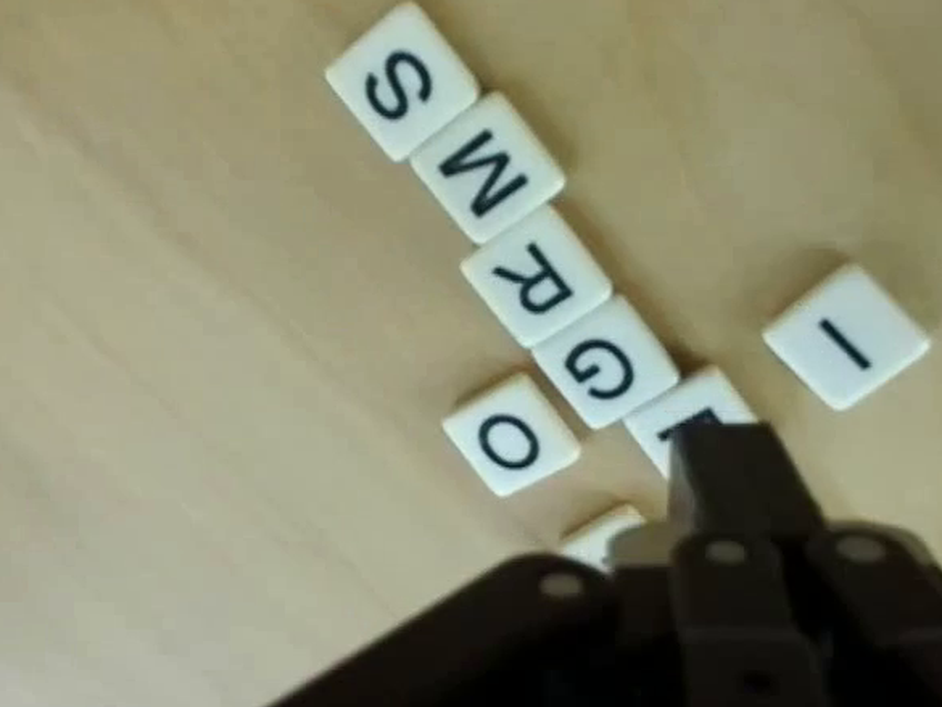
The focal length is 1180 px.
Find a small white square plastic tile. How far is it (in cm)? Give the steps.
Location: (516, 442)
Edge pixels: (481, 395), (542, 477)
Size in the image = √((542 − 481)² + (477 − 395)²) = 102 px
Physical size ≈ 1.9 cm
Depth = focal length × physical size ÷ size in the image = 1180 × 1.9 ÷ 102 = 22.0 cm
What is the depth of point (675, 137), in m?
0.179
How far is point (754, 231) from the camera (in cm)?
18.3
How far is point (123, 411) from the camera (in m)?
0.235
